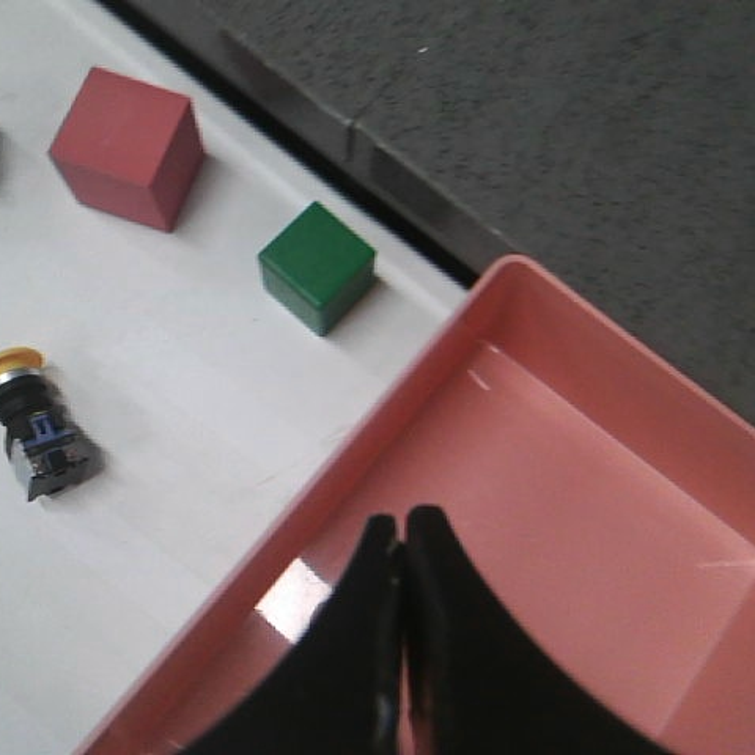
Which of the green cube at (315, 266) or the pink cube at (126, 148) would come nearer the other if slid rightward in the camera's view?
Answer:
The pink cube.
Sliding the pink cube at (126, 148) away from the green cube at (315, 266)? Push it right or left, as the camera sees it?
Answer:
Left.
